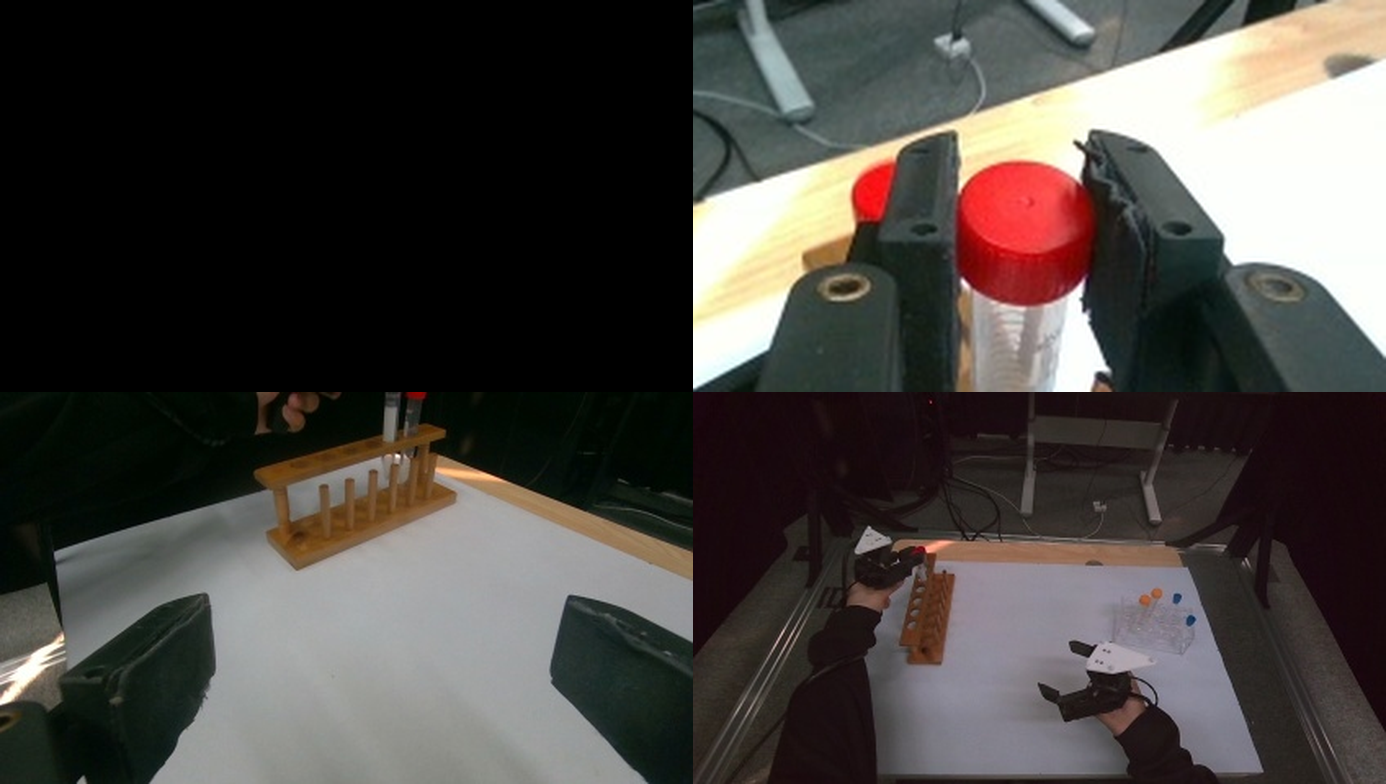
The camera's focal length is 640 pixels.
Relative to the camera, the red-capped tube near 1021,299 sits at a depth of 9.0 centimeters.
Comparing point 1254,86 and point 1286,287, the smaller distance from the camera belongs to point 1286,287.
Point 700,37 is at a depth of 154.0 centimeters.
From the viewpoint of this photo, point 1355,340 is 6.6 centimeters away.
